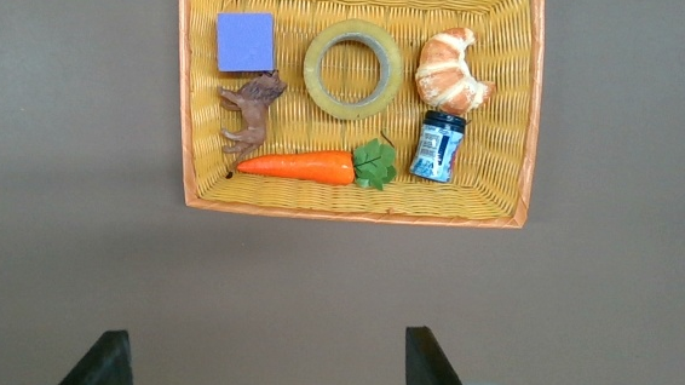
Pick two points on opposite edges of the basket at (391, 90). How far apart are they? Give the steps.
True span: about 39.2 cm
Edges: (181, 80), (540, 98)
Apparent span = sqrt((540 - 181)^2 + (98 - 80)^2) = 359 px
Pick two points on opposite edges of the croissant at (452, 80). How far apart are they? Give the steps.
True span: about 9.5 cm
Edges: (434, 35), (466, 112)
Apparent span = sqrt((466 - 434)^2 + (112 - 35)^2) = 83 px
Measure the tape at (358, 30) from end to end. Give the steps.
True span: about 10.9 cm
Edges: (353, 19), (353, 119)
Apparent span = 119 - 19 = 100 px
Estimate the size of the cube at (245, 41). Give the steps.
True span: about 6.1 cm
Edges: (245, 12), (245, 70)
Apparent span = 70 - 12 = 58 px
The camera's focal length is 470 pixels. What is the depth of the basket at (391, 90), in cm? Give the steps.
Depth = focal length * true span / apparent span = 470 * 39.2 / 359 = 51.3 cm
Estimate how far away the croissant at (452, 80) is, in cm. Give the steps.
Depth = focal length * true span / apparent span = 470 * 9.5 / 83 = 53.8 cm
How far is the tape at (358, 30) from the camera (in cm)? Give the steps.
Depth = focal length * true span / apparent span = 470 * 10.9 / 100 = 51.2 cm
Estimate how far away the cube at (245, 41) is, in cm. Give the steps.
Depth = focal length * true span / apparent span = 470 * 6.1 / 58 = 49.4 cm
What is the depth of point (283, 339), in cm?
61.2
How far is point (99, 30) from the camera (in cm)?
57.3
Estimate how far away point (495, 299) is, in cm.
60.0
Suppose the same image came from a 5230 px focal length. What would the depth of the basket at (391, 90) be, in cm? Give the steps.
Depth = focal length * true span / apparent span = 5230 * 39.2 / 359 = 571.1 cm
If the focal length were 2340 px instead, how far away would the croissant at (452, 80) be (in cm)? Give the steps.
Depth = focal length * true span / apparent span = 2340 * 9.5 / 83 = 267.8 cm
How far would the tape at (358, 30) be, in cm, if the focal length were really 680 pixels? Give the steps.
Depth = focal length * true span / apparent span = 680 * 10.9 / 100 = 74.1 cm
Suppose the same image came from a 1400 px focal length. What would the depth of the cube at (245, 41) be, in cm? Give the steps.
Depth = focal length * true span / apparent span = 1400 * 6.1 / 58 = 147.2 cm
